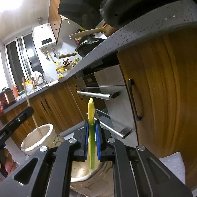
Would the yellow-green utensil at pixel (x=91, y=121) be farther from the viewpoint than the point at (x=154, y=78)? (yes/no)
Answer: No
what is distance of the point at (x=105, y=177) to the camera
Reply in plain English.
Answer: By my estimate, the point at (x=105, y=177) is 8.9 cm from the camera.
What's the straight distance from the yellow-green utensil at pixel (x=91, y=121) over to the point at (x=86, y=30)? Reply in plain English.
Answer: Taking depth into account, the yellow-green utensil at pixel (x=91, y=121) and the point at (x=86, y=30) are 131.0 cm apart.
Which has the larger depth value, the point at (x=132, y=120) or the point at (x=106, y=120)? Reply in plain English.
Answer: Of the pair the point at (x=132, y=120) and the point at (x=106, y=120), the one farther out is the point at (x=106, y=120).
From where the camera stands, is the point at (x=79, y=58) or the point at (x=45, y=89) closer? Reply in plain English.
Answer: When the point at (x=79, y=58) and the point at (x=45, y=89) are compared by distance to the camera, the closer is the point at (x=45, y=89).
What is the depth value of the point at (x=86, y=30)? Reply in plain English.
Answer: The distance from the camera to the point at (x=86, y=30) is 101.6 cm.
